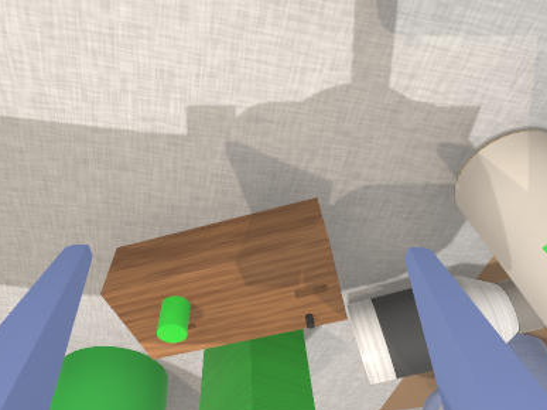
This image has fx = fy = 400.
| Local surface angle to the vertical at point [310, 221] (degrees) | 0° |
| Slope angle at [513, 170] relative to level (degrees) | 90° |
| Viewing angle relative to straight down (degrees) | 36° |
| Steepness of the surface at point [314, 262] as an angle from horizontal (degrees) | 0° |
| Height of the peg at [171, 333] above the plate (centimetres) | 1.7 centimeters |
